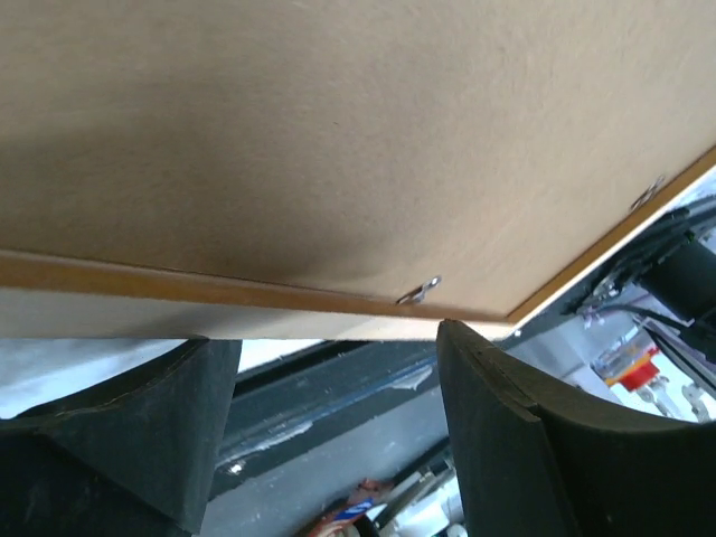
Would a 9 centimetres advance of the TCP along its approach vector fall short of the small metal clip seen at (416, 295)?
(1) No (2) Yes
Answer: (1) No
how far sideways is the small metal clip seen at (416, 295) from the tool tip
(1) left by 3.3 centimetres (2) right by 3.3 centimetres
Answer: (2) right by 3.3 centimetres
